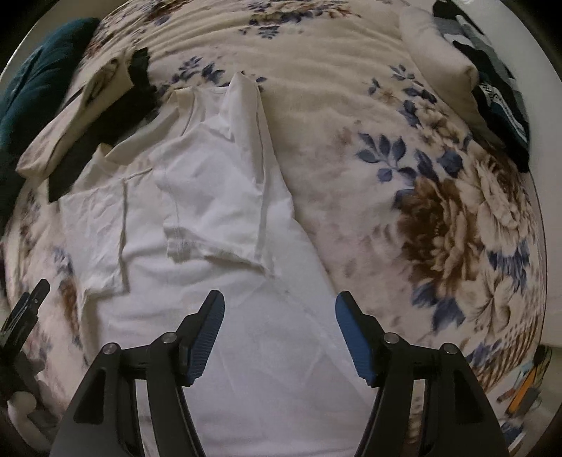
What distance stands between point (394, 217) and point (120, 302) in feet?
1.275

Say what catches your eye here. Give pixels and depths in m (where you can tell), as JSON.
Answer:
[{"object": "T-shirt", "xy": [217, 218], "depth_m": 0.241}, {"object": "cream pillow", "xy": [439, 66]}]

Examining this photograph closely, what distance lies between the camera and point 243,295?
233mm

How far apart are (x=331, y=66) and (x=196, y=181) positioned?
0.247 m

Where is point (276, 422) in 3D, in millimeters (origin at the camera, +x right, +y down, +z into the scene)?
(-3, 232, 199)

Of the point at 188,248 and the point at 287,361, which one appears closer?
the point at 287,361

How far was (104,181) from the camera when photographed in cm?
26.3

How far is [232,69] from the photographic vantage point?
0.241 metres

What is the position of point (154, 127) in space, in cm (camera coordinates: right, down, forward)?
(-19.2, -17.2, 25.6)

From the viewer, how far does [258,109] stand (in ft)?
0.719

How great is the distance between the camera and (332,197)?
0.223m

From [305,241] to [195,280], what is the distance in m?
0.137

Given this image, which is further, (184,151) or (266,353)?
(184,151)

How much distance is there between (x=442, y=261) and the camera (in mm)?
201

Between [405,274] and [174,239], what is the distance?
0.276 metres

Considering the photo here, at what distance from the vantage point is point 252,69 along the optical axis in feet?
0.776

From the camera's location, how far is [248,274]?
0.769 feet
